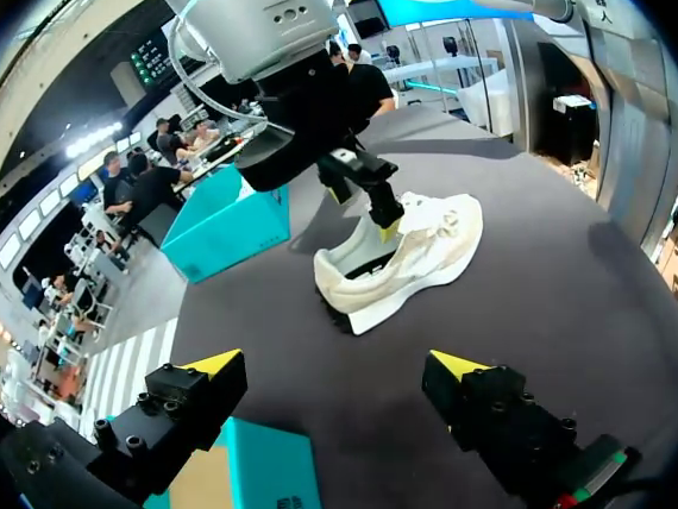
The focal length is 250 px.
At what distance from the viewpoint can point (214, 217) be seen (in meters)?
0.480

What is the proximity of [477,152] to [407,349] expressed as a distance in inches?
20.80

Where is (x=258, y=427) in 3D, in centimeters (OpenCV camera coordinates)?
(-7.5, 16.2, 18.7)

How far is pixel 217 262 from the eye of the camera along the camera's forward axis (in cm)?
55.9

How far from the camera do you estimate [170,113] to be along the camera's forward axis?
15.383 ft

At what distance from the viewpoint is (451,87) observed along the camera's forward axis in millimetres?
3246

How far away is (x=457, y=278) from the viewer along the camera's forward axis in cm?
34.0

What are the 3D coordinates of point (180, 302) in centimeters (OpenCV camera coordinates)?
(-147.8, 44.3, 198.0)

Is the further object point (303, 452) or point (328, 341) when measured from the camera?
point (328, 341)

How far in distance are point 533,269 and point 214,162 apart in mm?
2297

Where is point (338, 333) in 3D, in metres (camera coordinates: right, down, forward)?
(-0.001, 0.114, 0.352)

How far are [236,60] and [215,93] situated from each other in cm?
652.6

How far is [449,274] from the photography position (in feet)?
1.087

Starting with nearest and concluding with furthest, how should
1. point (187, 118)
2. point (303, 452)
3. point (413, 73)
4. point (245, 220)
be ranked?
point (303, 452), point (245, 220), point (413, 73), point (187, 118)

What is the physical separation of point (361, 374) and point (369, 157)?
0.256 metres

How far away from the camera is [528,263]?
0.303 m

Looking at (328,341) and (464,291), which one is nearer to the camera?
(464,291)

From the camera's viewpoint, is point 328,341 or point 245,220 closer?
point 328,341

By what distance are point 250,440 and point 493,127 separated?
2335 mm

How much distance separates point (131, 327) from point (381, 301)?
10.224 feet

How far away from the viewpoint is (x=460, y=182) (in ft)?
1.585

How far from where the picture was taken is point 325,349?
0.342m

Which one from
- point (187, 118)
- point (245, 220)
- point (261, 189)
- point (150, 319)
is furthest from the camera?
point (187, 118)
